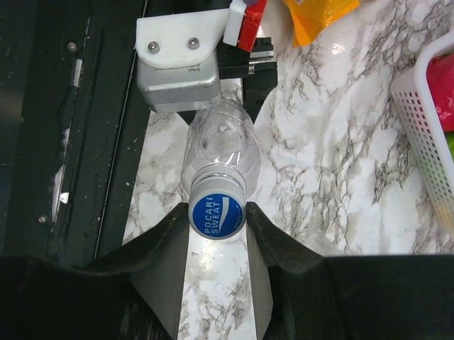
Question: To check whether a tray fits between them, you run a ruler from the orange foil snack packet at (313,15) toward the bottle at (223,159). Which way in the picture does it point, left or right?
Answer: Left.

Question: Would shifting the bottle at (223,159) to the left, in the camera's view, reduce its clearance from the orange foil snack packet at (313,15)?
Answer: No.

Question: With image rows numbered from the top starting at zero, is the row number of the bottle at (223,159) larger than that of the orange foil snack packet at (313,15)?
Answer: Yes.

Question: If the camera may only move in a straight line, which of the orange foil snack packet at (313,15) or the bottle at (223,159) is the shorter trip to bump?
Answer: The bottle.

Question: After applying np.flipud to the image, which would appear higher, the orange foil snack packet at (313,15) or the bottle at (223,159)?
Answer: The bottle.

